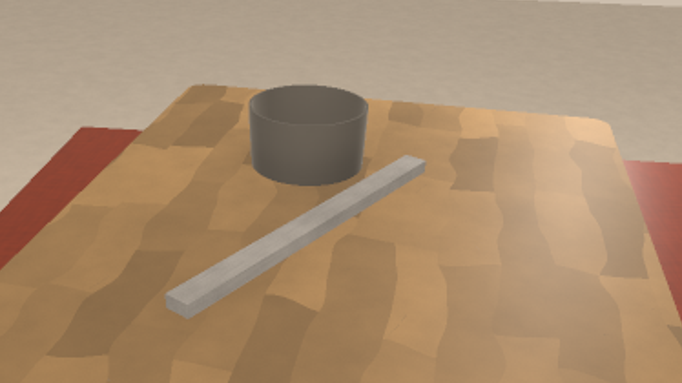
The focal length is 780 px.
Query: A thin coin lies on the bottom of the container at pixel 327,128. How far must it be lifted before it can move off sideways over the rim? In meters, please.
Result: about 0.05 meters
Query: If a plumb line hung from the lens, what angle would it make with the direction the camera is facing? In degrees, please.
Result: about 64 degrees
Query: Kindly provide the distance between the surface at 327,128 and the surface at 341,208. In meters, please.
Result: about 0.07 meters
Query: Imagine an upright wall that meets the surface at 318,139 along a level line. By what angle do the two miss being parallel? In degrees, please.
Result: about 1 degree
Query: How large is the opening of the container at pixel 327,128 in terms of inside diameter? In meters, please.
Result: about 0.09 meters
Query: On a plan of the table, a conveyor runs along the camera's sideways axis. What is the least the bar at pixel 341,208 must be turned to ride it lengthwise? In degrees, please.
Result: about 54 degrees
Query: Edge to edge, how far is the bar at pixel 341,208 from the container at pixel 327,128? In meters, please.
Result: about 0.02 meters
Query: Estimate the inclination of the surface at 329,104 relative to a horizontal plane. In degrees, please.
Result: about 88 degrees
